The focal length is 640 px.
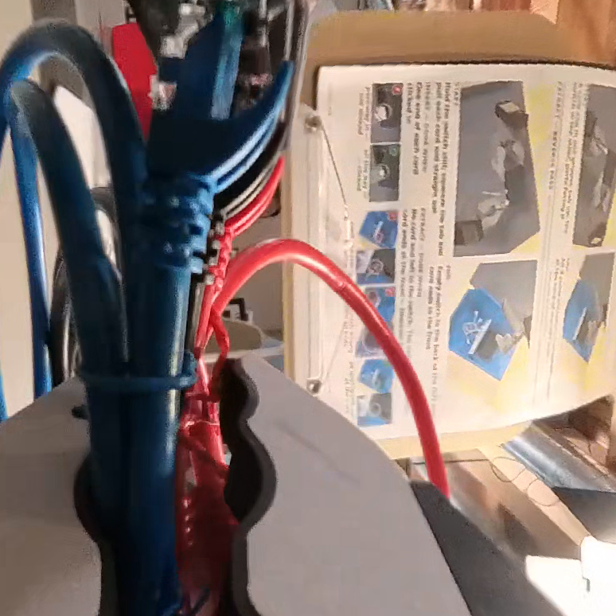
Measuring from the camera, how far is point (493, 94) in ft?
1.808

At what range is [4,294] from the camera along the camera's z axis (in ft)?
0.803

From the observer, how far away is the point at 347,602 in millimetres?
73

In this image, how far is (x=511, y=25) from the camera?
0.562 m

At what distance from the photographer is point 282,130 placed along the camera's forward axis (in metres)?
0.113

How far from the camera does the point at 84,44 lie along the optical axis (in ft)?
0.342

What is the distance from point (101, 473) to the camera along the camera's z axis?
81 mm

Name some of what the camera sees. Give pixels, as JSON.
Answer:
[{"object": "bundled blue cord", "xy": [146, 393]}]

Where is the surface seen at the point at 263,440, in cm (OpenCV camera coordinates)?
(-0.8, 2.2, 10.0)

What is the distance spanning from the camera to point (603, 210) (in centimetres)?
63.7
